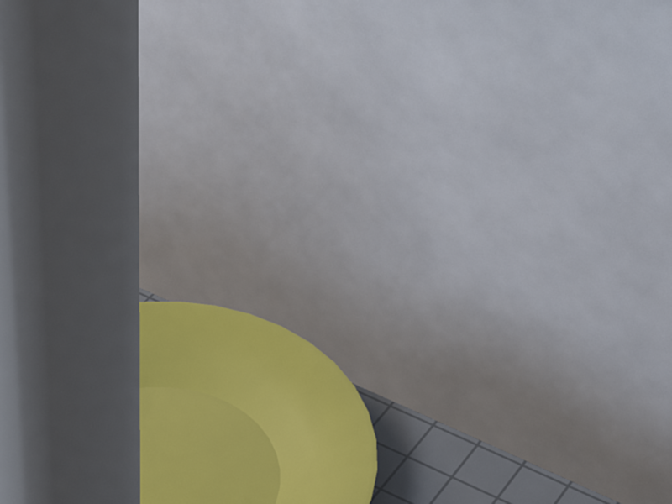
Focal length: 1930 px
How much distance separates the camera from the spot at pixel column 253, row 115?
I'd say 1.32 meters.
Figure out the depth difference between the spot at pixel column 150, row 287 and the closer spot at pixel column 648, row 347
The spot at pixel column 150, row 287 is farther by 0.26 meters.
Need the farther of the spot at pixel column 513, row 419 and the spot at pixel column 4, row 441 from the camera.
It's the spot at pixel column 513, row 419.
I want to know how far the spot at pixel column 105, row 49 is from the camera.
Depth: 0.39 meters.
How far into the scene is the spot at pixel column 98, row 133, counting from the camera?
About 0.40 meters from the camera.
